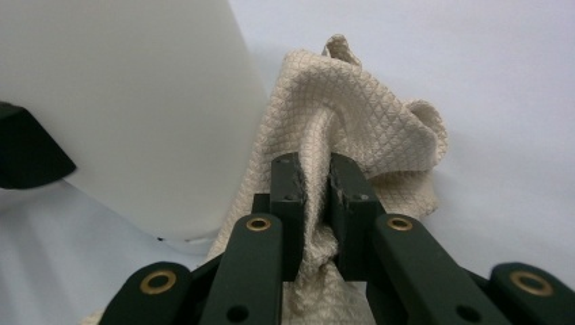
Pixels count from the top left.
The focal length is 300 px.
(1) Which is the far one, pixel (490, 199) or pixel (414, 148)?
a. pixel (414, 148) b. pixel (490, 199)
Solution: b. pixel (490, 199)
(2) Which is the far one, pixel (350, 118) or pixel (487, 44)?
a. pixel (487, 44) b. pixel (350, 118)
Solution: a. pixel (487, 44)
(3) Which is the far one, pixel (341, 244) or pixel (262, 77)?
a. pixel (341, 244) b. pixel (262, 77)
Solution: b. pixel (262, 77)
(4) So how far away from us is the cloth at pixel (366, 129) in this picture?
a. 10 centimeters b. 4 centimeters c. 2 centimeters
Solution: a. 10 centimeters
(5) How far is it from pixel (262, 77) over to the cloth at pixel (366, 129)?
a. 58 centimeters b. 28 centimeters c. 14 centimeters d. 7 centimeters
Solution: c. 14 centimeters
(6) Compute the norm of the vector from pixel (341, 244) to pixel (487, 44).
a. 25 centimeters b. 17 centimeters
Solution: b. 17 centimeters
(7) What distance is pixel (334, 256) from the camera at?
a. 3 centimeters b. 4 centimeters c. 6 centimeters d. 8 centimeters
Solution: d. 8 centimeters
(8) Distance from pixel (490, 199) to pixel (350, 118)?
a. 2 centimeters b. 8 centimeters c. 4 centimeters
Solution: b. 8 centimeters
